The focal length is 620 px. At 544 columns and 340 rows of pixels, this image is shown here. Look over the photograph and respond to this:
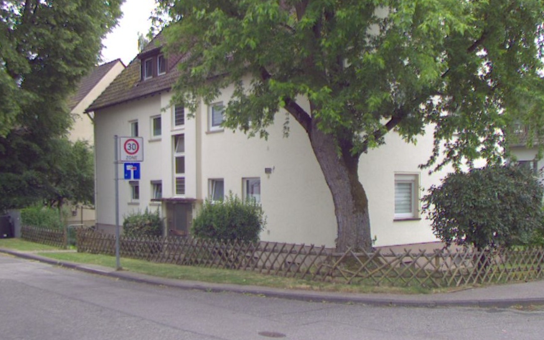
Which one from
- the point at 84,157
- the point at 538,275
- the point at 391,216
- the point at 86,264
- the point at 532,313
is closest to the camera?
the point at 532,313

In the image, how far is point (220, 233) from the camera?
54.9 feet

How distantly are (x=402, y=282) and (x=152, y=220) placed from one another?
51.2ft

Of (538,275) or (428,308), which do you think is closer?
(428,308)

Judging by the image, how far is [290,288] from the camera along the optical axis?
11.2 meters

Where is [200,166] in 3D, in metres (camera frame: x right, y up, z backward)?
(-2.86, 0.12, -24.23)

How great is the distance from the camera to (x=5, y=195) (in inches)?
1098

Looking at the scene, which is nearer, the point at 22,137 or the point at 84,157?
the point at 22,137

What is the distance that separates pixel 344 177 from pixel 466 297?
4266 millimetres

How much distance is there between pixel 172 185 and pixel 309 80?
14.0 metres

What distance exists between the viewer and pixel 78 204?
3976cm

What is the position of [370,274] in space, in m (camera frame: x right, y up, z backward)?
(1.96, -2.01, -12.38)

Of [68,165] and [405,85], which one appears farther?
[68,165]

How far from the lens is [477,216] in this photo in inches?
507

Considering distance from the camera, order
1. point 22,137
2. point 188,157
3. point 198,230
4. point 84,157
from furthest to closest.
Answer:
1. point 84,157
2. point 22,137
3. point 188,157
4. point 198,230

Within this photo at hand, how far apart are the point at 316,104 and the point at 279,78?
91.1 inches

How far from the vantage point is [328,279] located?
11872mm

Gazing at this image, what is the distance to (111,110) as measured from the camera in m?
30.8

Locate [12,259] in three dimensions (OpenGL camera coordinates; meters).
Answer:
(-7.43, -2.45, -17.15)

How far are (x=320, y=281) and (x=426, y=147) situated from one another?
1007cm

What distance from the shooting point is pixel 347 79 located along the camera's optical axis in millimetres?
13468

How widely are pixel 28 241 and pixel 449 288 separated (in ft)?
55.1

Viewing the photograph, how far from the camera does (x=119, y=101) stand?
30.0 m
